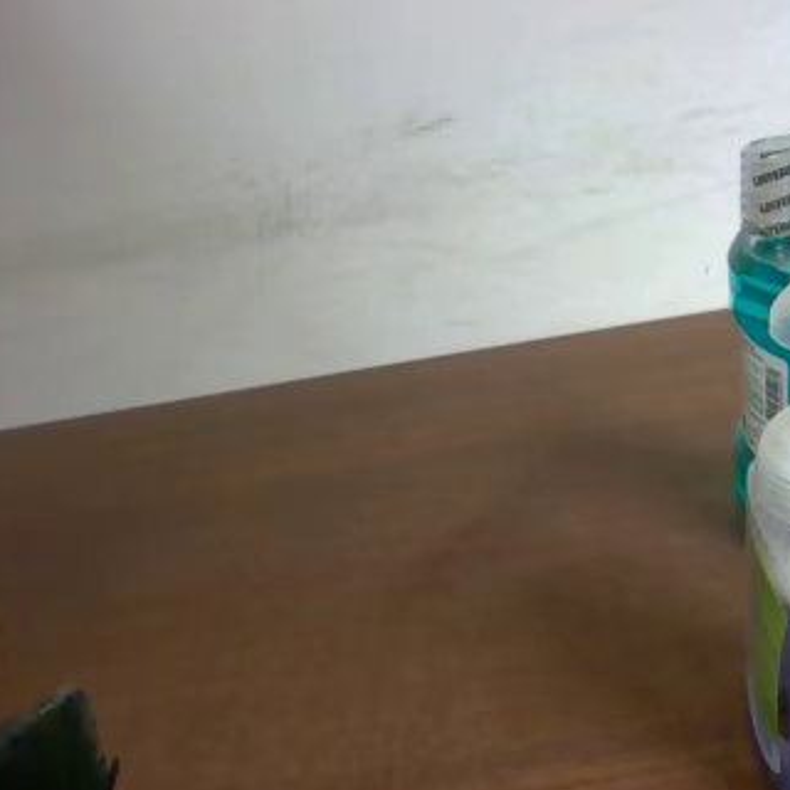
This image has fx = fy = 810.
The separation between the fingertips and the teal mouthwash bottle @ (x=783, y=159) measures 283 millimetres.
